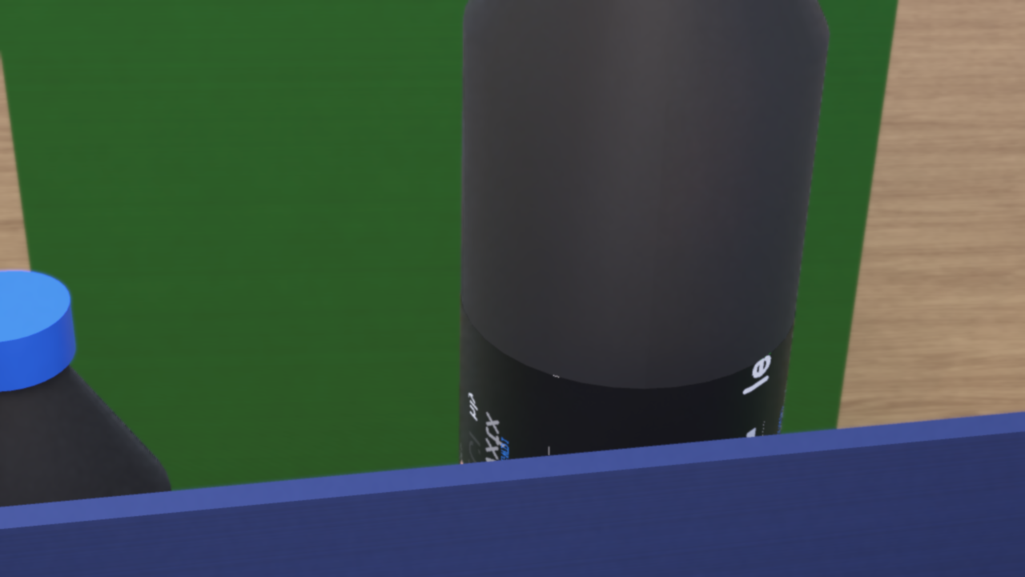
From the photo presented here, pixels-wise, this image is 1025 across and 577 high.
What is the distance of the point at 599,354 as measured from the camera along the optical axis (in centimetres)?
43.7

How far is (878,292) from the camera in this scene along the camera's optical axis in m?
2.254

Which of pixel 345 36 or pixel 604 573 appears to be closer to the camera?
pixel 604 573

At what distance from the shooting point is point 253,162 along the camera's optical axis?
1.588 metres

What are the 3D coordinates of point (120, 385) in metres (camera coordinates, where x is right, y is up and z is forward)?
(-0.367, -0.090, 1.700)

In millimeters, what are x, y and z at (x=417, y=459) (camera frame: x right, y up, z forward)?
(-93, -167, 1772)

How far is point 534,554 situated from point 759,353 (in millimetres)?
89

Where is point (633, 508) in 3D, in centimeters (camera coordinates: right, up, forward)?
(2.6, -4.8, 39.5)

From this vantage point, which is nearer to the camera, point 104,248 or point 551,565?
point 551,565

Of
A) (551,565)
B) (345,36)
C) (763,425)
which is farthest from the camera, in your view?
(345,36)

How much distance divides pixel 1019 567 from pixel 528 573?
4.67 inches

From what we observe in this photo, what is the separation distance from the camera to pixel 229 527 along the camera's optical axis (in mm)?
378

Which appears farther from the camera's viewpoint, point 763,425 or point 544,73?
point 763,425

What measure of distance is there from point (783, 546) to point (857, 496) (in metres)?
0.020

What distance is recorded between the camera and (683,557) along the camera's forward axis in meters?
0.405

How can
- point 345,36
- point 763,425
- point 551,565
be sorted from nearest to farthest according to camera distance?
point 551,565, point 763,425, point 345,36

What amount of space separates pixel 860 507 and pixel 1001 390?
1.741 meters

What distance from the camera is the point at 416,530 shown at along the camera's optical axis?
38.7 cm

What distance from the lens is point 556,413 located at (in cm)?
45.0

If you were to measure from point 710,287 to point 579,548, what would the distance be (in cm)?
7.3

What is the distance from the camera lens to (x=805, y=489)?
0.401m

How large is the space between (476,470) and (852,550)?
0.300 feet

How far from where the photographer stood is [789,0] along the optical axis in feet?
1.358
